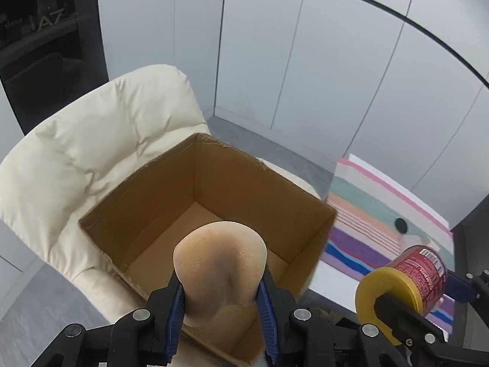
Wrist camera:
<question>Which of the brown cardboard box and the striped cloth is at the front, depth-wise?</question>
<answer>The brown cardboard box</answer>
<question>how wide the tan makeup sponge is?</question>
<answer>40 millimeters</answer>
